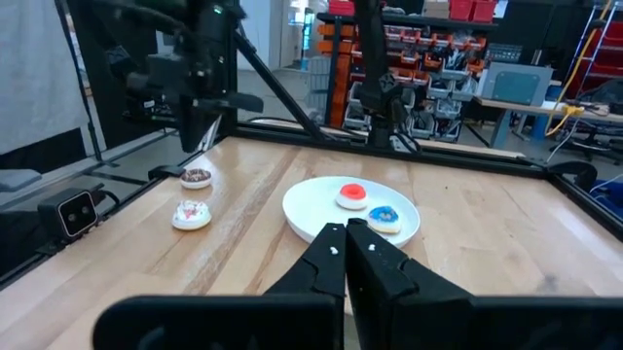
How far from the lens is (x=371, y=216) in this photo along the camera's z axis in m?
0.450

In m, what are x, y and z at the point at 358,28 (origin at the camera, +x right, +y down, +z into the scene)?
(0.083, -0.279, 0.596)

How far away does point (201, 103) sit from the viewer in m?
0.408

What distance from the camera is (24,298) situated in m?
0.289

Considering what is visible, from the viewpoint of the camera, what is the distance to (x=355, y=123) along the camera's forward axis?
2.480 meters

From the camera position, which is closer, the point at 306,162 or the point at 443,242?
the point at 443,242

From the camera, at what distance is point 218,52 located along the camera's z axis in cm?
42.1

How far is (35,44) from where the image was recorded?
1.936 meters

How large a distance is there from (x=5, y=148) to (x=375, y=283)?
100.54 inches

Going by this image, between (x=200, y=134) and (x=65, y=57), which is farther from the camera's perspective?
(x=65, y=57)

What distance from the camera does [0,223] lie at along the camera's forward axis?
1.275 ft

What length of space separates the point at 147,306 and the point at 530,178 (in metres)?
0.786

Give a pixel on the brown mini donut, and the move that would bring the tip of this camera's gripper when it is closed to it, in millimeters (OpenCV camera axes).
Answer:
(197, 176), offset (-197, -19, 396)

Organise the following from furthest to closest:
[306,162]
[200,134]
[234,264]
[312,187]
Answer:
[306,162] → [312,187] → [200,134] → [234,264]

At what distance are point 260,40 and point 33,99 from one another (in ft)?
9.725

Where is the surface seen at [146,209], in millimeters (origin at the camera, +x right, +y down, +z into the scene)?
(-230, 45, 433)

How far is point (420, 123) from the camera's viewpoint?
7.153 feet

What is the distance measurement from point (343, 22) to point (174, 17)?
2130mm
